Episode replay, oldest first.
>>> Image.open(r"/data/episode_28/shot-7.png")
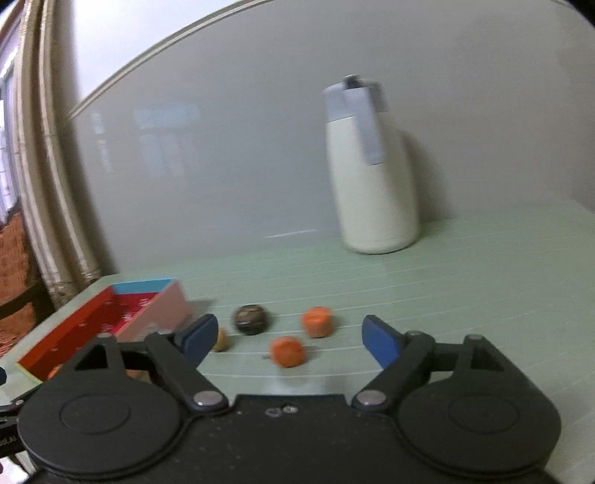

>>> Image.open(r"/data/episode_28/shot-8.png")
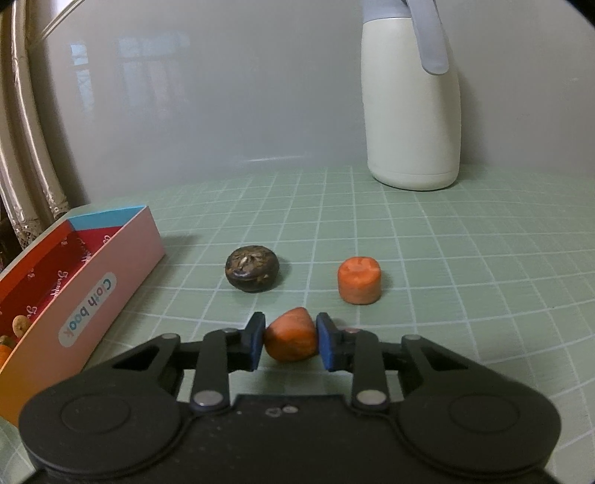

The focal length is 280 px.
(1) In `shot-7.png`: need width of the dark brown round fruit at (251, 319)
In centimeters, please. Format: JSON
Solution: {"answer_cm": 4.1}
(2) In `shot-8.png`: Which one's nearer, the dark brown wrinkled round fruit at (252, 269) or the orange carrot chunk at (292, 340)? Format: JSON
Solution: {"answer": "orange carrot chunk"}
